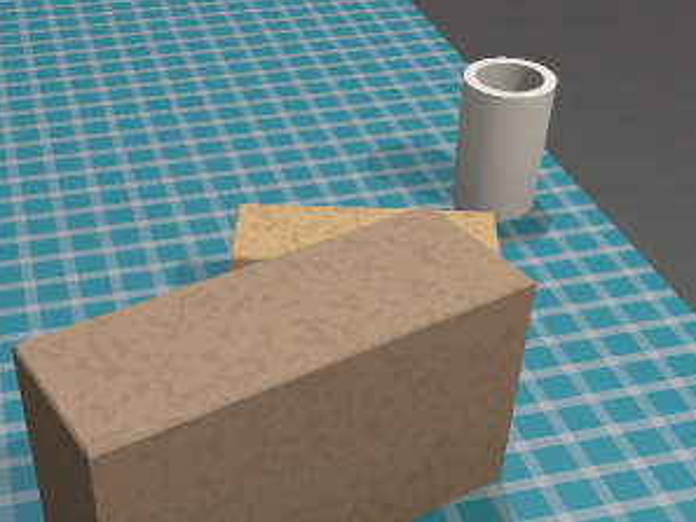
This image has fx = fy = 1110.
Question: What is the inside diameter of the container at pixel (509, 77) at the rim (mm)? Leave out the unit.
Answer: 26

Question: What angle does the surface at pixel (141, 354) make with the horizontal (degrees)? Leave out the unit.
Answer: 0

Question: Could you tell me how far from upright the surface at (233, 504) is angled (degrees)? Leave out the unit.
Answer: 0

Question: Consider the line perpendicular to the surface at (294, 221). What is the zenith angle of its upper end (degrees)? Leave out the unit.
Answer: 0

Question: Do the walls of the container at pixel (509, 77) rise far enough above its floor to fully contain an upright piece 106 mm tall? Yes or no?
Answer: No

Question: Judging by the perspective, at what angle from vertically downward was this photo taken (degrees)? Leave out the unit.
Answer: 56

